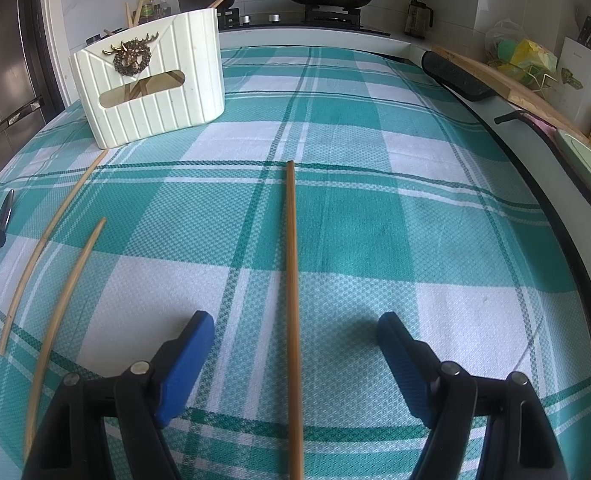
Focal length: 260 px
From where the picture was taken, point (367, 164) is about 8 in away.
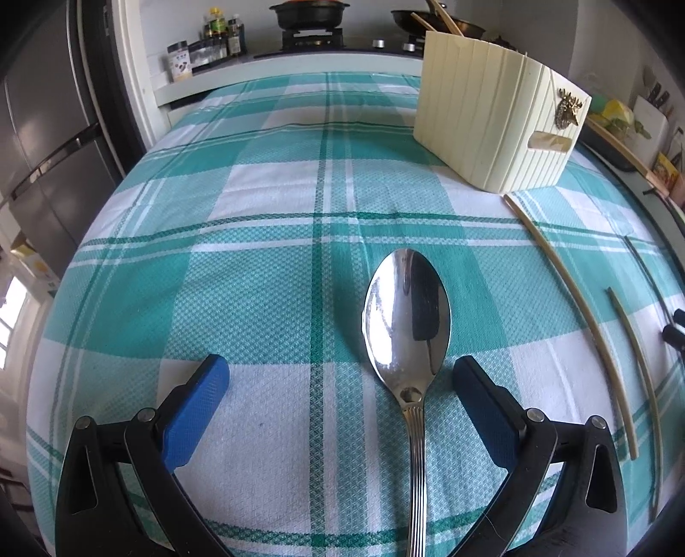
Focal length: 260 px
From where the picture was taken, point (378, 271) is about 5 in away.
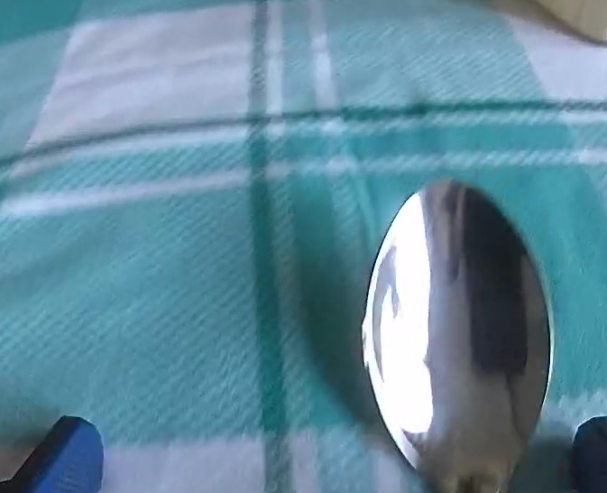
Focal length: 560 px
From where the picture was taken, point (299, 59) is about 7 in away.
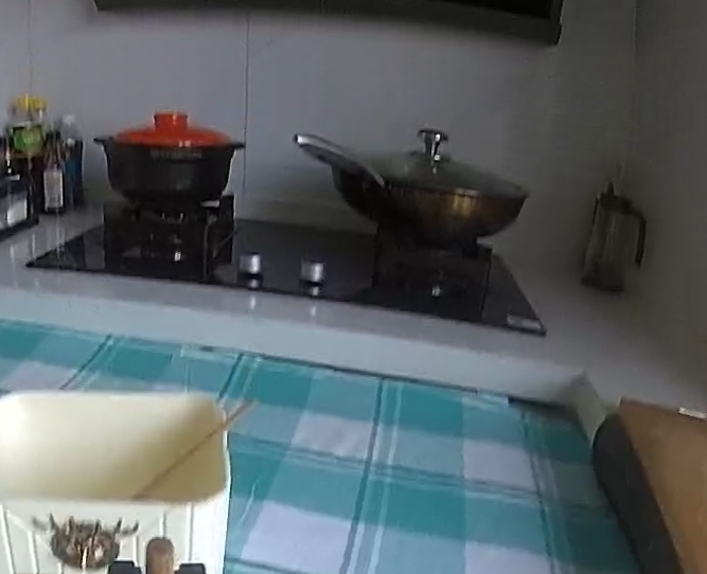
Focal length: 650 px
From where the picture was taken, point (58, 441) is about 16 in away.
